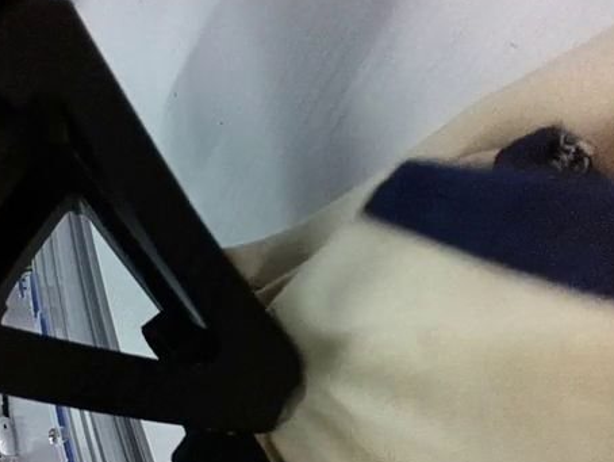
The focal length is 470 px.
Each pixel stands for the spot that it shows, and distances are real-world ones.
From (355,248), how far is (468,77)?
36 mm

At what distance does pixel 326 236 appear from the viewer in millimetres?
91

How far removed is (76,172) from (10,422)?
0.58 m

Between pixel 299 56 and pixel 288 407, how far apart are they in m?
0.08

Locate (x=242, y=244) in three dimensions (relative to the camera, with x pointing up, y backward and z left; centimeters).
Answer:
(-0.3, -11.8, 1.6)

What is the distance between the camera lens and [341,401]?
8.3cm

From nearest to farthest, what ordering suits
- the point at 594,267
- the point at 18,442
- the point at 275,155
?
the point at 594,267
the point at 275,155
the point at 18,442

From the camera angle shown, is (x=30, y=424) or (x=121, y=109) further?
(x=30, y=424)

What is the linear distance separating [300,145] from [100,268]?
0.510 ft

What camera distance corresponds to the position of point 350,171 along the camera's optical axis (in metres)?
0.09

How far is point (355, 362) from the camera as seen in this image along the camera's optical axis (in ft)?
0.27

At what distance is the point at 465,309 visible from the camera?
67 millimetres

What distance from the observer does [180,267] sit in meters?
0.07

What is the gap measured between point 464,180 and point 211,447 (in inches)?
2.62

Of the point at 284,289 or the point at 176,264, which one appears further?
the point at 284,289

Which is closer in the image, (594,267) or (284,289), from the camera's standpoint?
(594,267)

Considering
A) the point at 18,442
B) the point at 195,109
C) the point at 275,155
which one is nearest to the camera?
the point at 275,155

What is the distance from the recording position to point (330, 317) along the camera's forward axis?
0.09m

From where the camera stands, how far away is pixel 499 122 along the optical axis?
65 millimetres

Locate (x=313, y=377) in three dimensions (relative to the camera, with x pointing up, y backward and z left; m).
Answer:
(-0.029, -0.088, -0.002)

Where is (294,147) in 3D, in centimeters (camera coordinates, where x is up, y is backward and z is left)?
(1.9, -10.4, 0.3)

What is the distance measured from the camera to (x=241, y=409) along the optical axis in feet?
0.26
